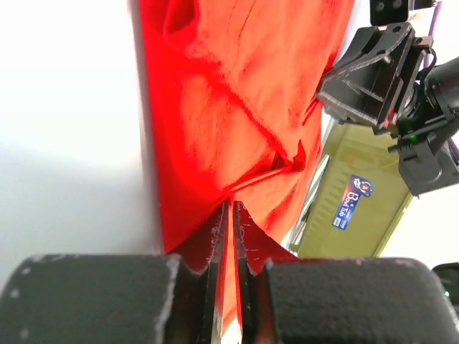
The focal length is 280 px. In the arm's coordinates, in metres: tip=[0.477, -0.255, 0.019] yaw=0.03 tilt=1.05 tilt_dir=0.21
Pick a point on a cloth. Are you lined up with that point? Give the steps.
Cloth: pixel (237, 67)
Going straight down, the gripper lands at: (212, 200)
Gap right in the image ≈ 0.015 m
Gap up in the image ≈ 0.069 m
Image right, in the arm's axes = (cos(yaw), sin(yaw)) = (cos(0.03), sin(0.03)) = (1.000, 0.030)
Image up, in the arm's axes = (-sin(yaw), cos(yaw)) = (-0.030, 1.000)
Move = gap right · image right + gap up · image up = 0.015 · (1.000, 0.030) + 0.069 · (-0.030, 1.000) = (0.013, 0.069) m
Target = tip + move = (0.477, -0.255) + (0.013, 0.069) = (0.490, -0.186) m
Length of the move = √(0.013² + 0.069²) = 0.070 m
Lined up (within 0.02 m)? 0.070 ≥ 0.02, so no
